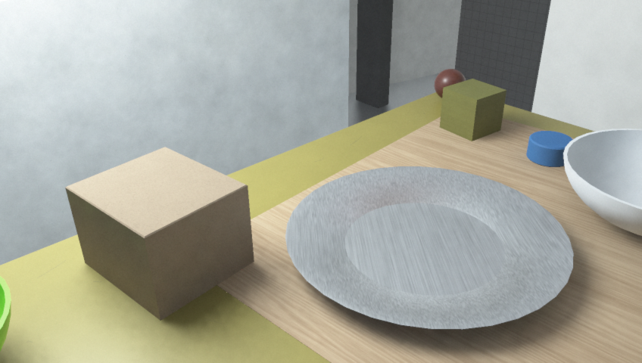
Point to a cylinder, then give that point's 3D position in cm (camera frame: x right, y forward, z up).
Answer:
[547, 148], at (22.5, 57.9, 3.3)

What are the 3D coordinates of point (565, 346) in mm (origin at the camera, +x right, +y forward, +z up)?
(157, 374, -106)

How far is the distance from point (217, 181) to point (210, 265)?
2.40 inches

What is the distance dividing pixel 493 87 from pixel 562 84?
374mm

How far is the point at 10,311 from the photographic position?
34.9 cm

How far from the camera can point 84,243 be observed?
0.441 metres

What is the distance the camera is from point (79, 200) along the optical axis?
416 millimetres

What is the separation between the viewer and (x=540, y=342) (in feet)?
1.238

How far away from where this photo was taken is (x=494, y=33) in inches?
85.72

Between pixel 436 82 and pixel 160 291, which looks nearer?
pixel 160 291

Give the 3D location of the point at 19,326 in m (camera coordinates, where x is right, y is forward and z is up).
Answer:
(-0.206, 0.398, -0.099)

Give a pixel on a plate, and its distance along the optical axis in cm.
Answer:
(429, 247), 46.4 cm

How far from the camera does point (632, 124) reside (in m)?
0.898

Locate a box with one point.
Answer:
(163, 228)

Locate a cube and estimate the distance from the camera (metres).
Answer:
(472, 109), 0.628 metres

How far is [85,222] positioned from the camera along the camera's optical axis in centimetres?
42.4

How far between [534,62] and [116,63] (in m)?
1.764

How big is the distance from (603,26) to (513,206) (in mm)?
529

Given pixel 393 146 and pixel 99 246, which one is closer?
pixel 99 246

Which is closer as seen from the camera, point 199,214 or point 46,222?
point 199,214

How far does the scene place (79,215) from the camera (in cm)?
42.6
